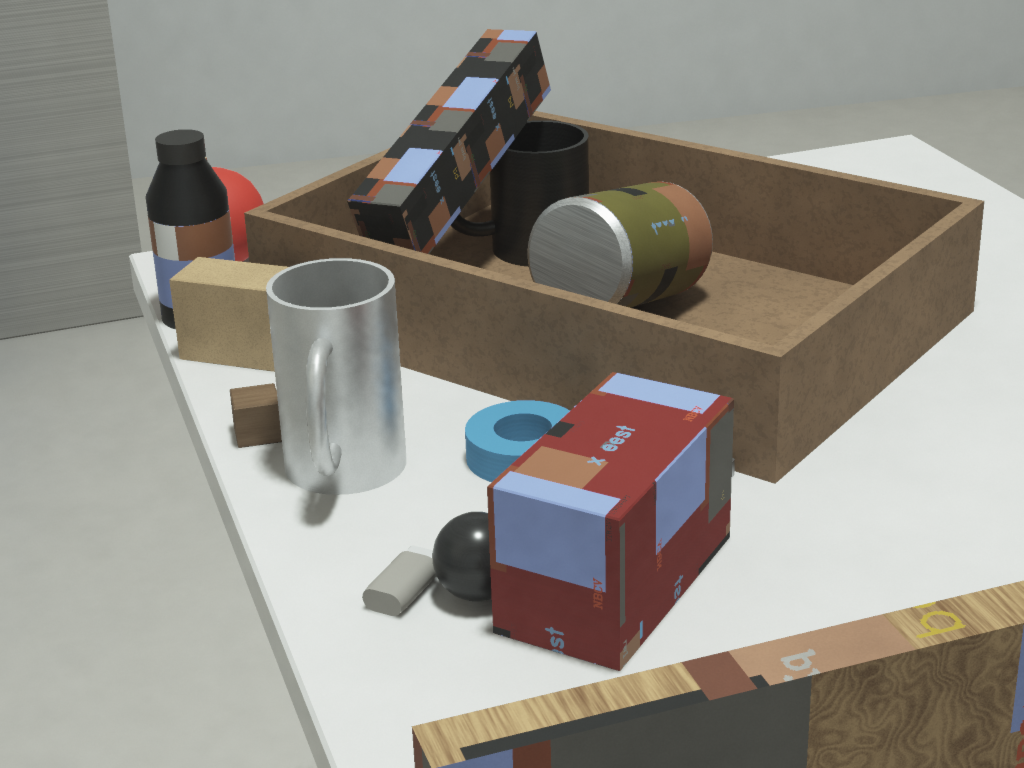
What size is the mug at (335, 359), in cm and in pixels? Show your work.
Real span ≈ 12.6 cm
Edge pixels: (328, 259), (346, 493)
Span in the image = sqrt((346 - 328)^2 + (493 - 259)^2) = 235 px
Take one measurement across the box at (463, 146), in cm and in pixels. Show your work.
Real span ≈ 6.0 cm
Edge pixels: (420, 111), (491, 169)
Span in the image = sqrt((491 - 420)^2 + (169 - 111)^2) = 92 px
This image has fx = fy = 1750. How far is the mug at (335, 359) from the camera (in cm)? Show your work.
Depth = focal length * real span / span in the image = 1750 * 12.6 / 235 = 93.8 cm
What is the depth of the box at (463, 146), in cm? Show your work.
Depth = focal length * real span / span in the image = 1750 * 6.0 / 92 = 114.1 cm
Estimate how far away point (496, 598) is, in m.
0.80
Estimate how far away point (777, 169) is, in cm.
114.9
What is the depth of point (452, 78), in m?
1.15
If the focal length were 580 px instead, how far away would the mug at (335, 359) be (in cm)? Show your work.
Depth = focal length * real span / span in the image = 580 * 12.6 / 235 = 31.1 cm
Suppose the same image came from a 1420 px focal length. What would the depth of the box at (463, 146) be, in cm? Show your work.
Depth = focal length * real span / span in the image = 1420 * 6.0 / 92 = 92.6 cm
